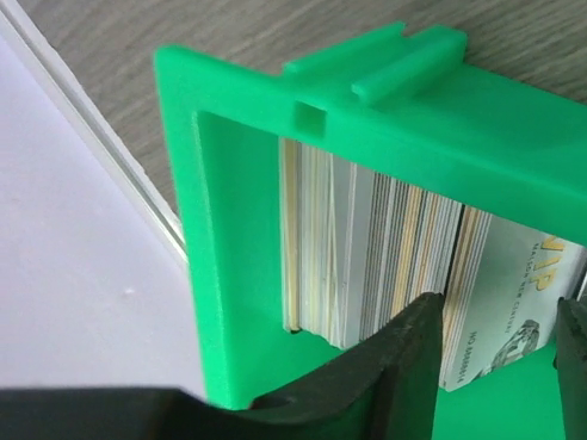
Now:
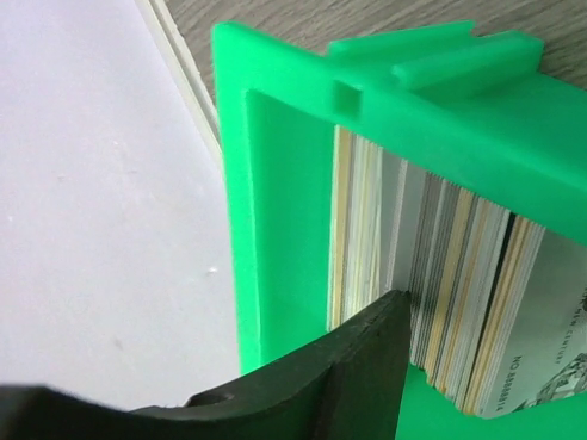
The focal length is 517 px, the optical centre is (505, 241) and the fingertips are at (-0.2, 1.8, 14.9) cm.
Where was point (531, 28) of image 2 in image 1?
[432, 16]
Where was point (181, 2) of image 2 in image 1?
[48, 12]
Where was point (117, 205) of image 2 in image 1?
[5, 237]
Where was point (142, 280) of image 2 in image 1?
[51, 314]
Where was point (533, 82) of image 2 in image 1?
[461, 75]
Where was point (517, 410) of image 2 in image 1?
[475, 379]
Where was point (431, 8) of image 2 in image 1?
[331, 4]
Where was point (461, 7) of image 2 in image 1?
[361, 1]
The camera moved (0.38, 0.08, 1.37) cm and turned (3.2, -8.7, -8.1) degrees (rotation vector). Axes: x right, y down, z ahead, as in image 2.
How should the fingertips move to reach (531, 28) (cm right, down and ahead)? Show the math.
Same point in image 1: (432, 16)
Lens distortion: small
Corrected for the turn = (432, 16) rotated by (-3.2, 8.7, 8.1) degrees = (541, 48)
Shift in y = 48 - 28 = 20 px
Pixels from centre = 48 - 241 = -193 px
Depth = (focal length * move down - pixels from centre * move ahead) / shift = (517 * 0.08 - (-193) * 1.37) / 20 = (41.36 - (-264.41)) / 20 = 305.77 / 20 = 15.3 cm
Right of the camera = (x - centre x) * depth / focal length = (531 - 505) * 15.3 / 517 = 0.8 cm
Down from the camera = (y - centre y) * depth / focal length = (28 - 241) * 15.3 / 517 = -6.3 cm
From the fingertips = (right, down, depth) - fingertips = (0.8, -6.3, 15.3) - (-0.2, 1.8, 14.9) = (1.0, -8.1, 0.4) cm
Between the fingers? no
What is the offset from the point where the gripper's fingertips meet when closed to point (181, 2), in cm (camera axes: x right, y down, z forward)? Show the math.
Same point in image 1: (48, 12)
Lens distortion: small
Corrected for the turn = (48, 12) rotated by (-3.2, 8.7, 8.1) degrees = (209, 19)
Shift in x = 209 - 181 = 28 px
Pixels from centre = 209 - 505 = -296 px
Depth = (focal length * move right - pixels from centre * move ahead) / shift = (517 * 0.38 - (-296) * 1.37) / 28 = (196.46 - (-405.52)) / 28 = 601.98 / 28 = 21.5 cm
Right of the camera ≈ -13.6 cm
Down from the camera ≈ -10.1 cm
From the fingertips = (right, down, depth) - fingertips = (-13.6, -10.1, 21.5) - (-0.2, 1.8, 14.9) = (-13.4, -11.9, 6.6) cm
Between the fingers? no
